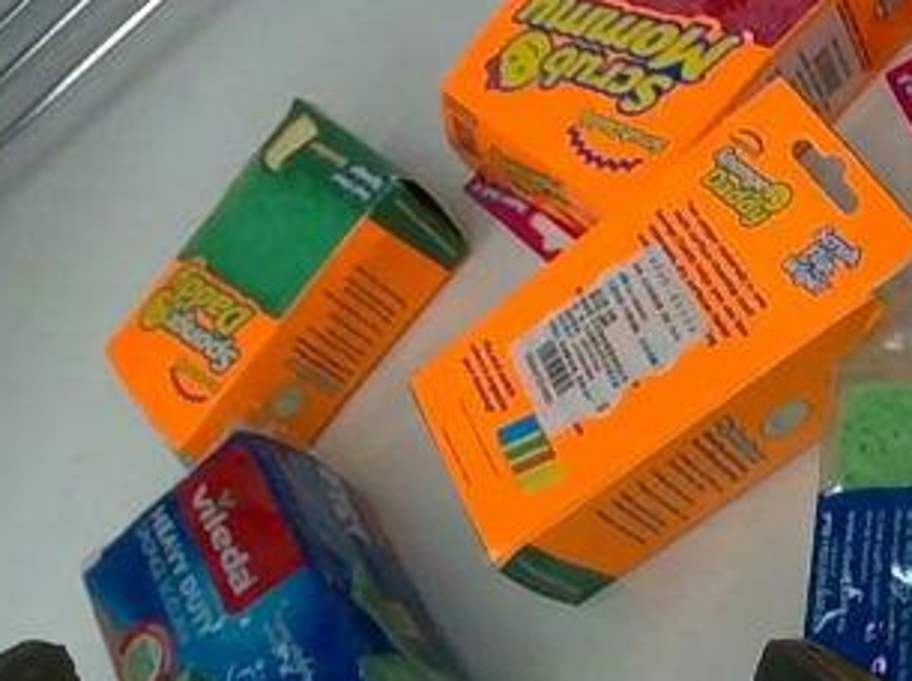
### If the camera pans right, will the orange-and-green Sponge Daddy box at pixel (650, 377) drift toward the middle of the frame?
Yes.

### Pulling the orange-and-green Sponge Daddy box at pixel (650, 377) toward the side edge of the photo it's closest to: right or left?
Right.

